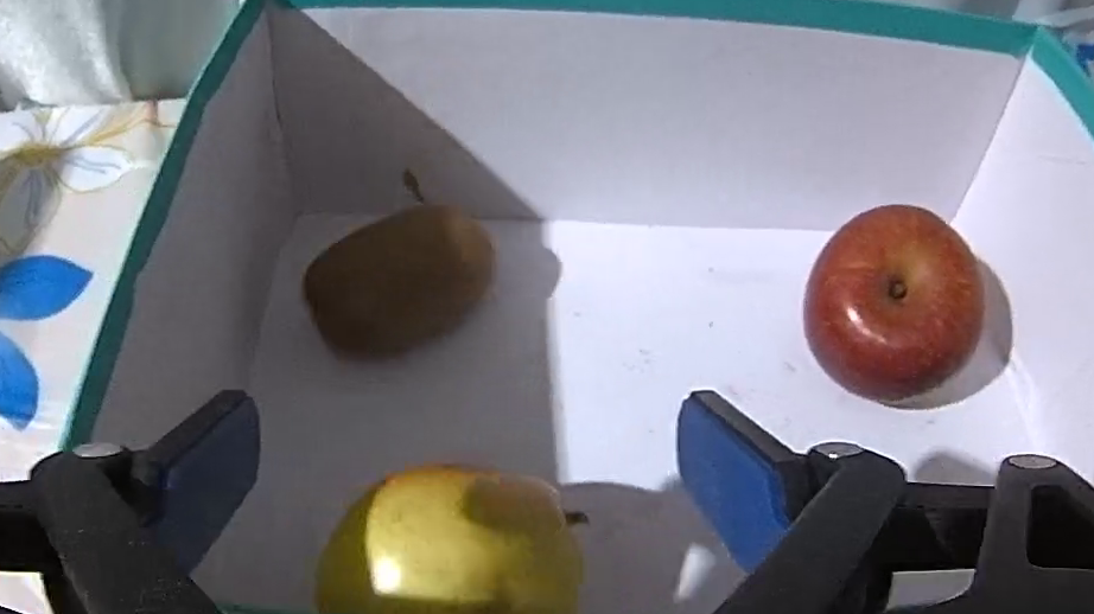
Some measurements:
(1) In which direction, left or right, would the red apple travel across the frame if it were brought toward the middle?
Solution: left
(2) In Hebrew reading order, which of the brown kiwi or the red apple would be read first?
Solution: the red apple
